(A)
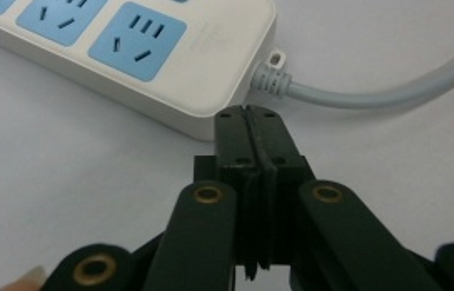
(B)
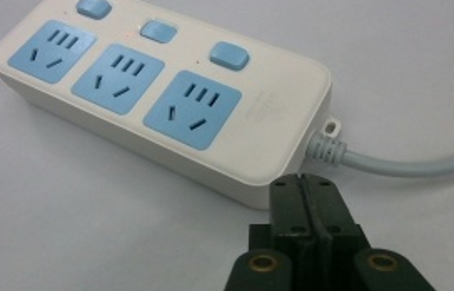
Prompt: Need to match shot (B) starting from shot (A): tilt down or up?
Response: Up

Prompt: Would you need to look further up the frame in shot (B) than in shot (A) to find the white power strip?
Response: No

